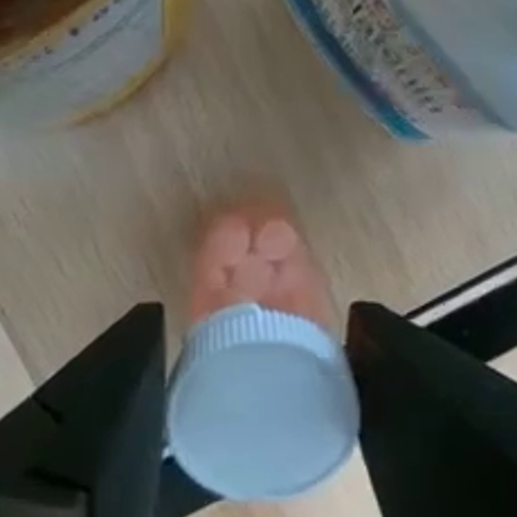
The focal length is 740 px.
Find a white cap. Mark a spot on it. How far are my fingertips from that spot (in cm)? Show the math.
Where the fingertips would meet: at (275, 348), depth ≈ 10.9 cm
White cap: at (261, 389), depth ≈ 9.9 cm
Forward = object depth − fingertip depth = 9.9 − 10.9 = -1.0 cm
Right of the fingertips ≈ -0.3 cm
Down from the fingertips ≈ 0.4 cm
Straight-line distance = √(forward² + right² + down²) = √((-1.0)² + (-0.3)² + 0.4²) = 1.1 cm
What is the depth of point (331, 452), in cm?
10.1
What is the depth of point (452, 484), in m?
0.075
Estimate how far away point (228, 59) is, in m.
0.156
